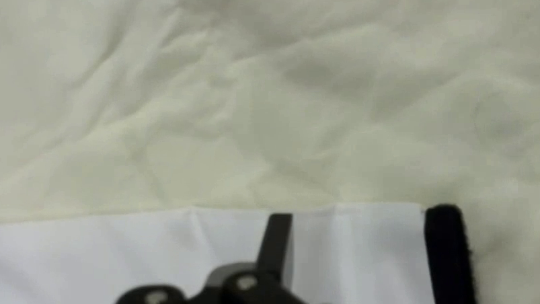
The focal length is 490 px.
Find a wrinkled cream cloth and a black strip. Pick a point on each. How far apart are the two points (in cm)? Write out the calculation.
Wrinkled cream cloth: at (346, 95), depth ≈ 22.1 cm
Black strip: at (451, 276), depth ≈ 20.3 cm
Difference across the image ≈ 8.9 cm
Depth difference = 22.1 − 20.3 = 1.8 cm
Distance = √(difference across the image² + depth difference²) = √(8.9² + 1.8²) = 9.1 cm
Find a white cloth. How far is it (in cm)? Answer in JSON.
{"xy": [31, 303], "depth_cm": 27.4}
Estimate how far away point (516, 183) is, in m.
0.203
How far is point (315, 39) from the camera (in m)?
0.220
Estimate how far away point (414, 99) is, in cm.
21.2
